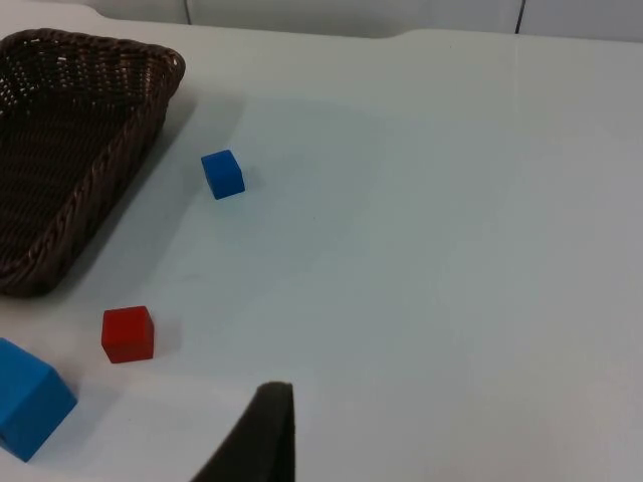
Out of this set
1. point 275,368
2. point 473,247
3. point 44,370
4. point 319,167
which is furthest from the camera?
point 319,167

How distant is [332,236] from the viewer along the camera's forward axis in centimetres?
51.8

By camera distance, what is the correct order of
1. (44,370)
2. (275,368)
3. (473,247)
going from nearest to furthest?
(44,370), (275,368), (473,247)

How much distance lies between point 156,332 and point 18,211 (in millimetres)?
187

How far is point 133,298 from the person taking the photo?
480mm

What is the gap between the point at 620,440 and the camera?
39.6 cm

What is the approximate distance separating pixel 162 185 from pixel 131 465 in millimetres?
264

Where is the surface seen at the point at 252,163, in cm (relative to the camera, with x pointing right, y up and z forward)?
(-6.4, 9.1, 58.2)

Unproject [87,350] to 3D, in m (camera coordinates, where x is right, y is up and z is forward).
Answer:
(-0.170, -0.068, 0.451)

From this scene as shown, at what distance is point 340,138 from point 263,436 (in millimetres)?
534

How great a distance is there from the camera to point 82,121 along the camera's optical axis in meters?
0.617

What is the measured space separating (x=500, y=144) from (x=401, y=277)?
195mm

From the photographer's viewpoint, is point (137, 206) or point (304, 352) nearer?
point (304, 352)

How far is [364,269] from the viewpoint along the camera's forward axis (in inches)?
19.43

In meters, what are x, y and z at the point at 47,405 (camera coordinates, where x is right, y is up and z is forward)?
(-0.173, -0.093, 0.393)

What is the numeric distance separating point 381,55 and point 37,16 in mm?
434

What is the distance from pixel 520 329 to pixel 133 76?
429 mm

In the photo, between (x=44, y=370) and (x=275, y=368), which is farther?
(x=275, y=368)

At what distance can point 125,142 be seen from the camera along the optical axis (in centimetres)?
52.2

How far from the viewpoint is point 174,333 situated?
458mm

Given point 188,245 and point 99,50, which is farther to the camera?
point 99,50

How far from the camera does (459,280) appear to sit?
48.3 centimetres

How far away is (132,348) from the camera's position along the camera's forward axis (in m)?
0.431
